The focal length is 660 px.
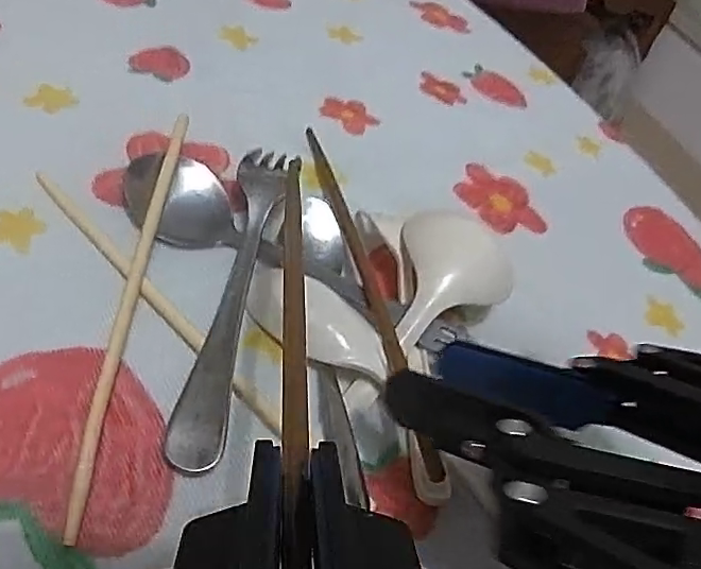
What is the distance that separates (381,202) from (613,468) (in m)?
0.209

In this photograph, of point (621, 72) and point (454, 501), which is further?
point (621, 72)

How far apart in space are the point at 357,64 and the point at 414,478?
0.284m

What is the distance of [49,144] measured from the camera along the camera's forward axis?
27.2 cm

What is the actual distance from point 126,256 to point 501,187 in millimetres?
221

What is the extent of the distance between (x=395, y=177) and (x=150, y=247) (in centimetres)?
14.3

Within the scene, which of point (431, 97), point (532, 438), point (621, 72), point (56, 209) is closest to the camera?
point (532, 438)

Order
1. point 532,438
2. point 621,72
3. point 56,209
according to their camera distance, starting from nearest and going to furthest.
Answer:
1. point 532,438
2. point 56,209
3. point 621,72

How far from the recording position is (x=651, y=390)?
0.179 m

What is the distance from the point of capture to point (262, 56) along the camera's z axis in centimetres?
38.0

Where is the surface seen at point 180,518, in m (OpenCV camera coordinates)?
(-0.052, 0.072, 0.188)

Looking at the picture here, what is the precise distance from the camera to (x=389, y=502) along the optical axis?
0.216 m

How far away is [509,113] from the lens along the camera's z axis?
44.0 centimetres

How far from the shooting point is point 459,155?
0.377 m

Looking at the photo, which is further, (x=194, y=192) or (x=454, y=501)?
(x=194, y=192)

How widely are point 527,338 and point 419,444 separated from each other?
0.302 feet

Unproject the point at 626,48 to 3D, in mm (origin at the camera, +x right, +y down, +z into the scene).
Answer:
(781, -659, 1633)

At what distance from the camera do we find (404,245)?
0.271m

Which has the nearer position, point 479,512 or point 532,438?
point 532,438

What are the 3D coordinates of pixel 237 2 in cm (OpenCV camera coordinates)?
(-7.6, -19.8, 42.2)

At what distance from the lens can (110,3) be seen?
1.224 feet

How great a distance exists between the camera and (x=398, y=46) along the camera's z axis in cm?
45.2

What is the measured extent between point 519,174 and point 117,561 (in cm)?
31.5
